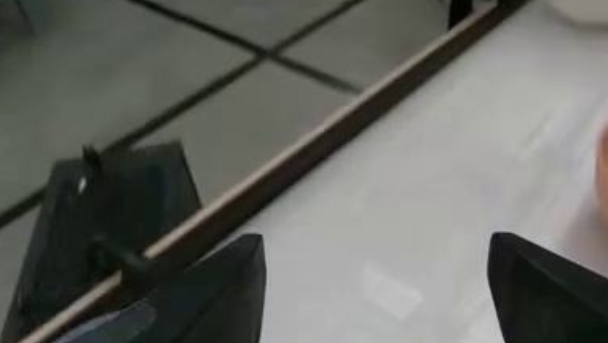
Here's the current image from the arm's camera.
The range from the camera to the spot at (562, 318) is 7.7 centimetres.
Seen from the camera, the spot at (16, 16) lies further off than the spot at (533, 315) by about 274.8 centimetres.
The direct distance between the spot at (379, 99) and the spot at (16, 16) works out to 288.2 centimetres.
